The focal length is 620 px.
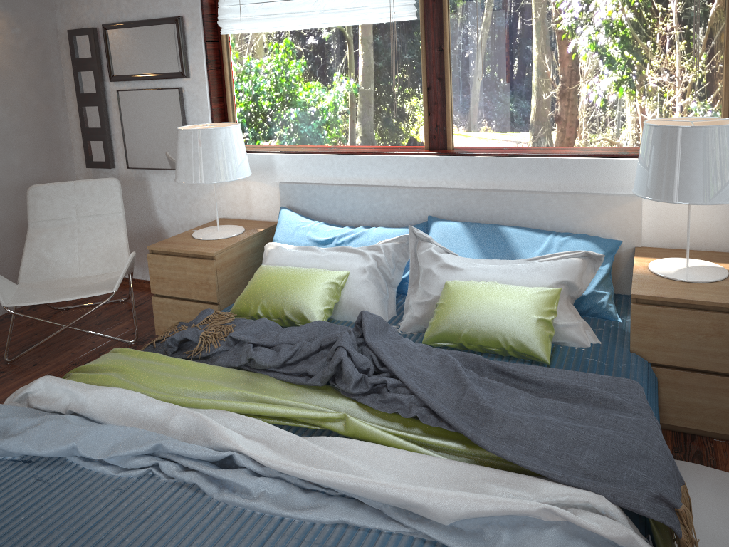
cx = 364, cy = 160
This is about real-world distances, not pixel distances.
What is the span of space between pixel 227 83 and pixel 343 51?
795mm

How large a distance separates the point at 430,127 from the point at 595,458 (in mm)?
1992

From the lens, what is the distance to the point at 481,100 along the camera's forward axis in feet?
10.3

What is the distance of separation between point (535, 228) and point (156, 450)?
6.24ft

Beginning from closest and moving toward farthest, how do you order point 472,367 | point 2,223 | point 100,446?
point 100,446 → point 472,367 → point 2,223

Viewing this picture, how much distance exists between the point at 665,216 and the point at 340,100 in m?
1.73

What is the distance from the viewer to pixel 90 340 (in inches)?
131

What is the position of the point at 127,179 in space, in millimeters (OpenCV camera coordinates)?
(-1543, 124, 4037)

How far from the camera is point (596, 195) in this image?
9.18ft

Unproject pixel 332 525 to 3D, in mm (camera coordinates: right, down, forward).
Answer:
(-77, 867, 1479)

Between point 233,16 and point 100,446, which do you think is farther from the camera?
point 233,16

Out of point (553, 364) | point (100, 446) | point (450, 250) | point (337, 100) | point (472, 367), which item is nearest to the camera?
point (100, 446)

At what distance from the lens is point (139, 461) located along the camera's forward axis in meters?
1.70

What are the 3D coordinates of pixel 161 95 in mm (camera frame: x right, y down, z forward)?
(-1227, -396, 3751)

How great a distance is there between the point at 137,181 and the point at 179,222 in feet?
1.30

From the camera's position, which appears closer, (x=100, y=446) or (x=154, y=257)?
(x=100, y=446)

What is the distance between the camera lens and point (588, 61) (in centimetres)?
289

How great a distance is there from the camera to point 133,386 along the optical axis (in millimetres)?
2007

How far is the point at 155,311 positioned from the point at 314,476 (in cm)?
196

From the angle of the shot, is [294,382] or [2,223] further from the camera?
[2,223]

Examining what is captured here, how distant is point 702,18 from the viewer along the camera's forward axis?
2.67 m

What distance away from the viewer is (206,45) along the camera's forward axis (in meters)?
3.63

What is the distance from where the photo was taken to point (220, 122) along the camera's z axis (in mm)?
3752
